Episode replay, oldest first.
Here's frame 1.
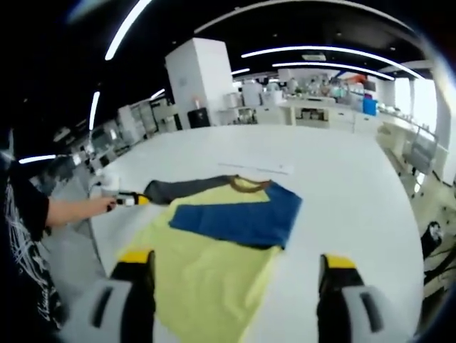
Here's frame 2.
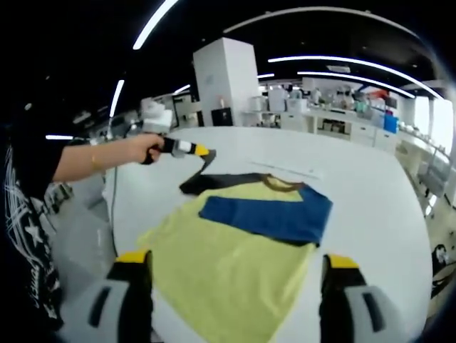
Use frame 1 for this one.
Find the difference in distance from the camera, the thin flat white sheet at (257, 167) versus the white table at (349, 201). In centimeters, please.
22.3 centimetres
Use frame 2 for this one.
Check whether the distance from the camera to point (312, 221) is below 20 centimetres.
no
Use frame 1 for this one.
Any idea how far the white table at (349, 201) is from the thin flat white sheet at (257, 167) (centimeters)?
33.0 centimetres
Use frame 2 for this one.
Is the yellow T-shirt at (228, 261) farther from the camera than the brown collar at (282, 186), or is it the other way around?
the brown collar
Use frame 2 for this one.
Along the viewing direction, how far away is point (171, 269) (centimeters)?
24.2 centimetres
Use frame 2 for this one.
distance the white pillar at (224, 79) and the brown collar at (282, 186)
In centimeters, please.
274.5 centimetres
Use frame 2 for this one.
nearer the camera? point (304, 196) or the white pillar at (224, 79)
point (304, 196)
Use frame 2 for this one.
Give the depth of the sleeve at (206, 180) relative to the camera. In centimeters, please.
53.0 centimetres
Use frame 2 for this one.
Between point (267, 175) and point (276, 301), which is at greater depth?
point (267, 175)
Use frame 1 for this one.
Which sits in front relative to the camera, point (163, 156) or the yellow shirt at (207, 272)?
the yellow shirt at (207, 272)
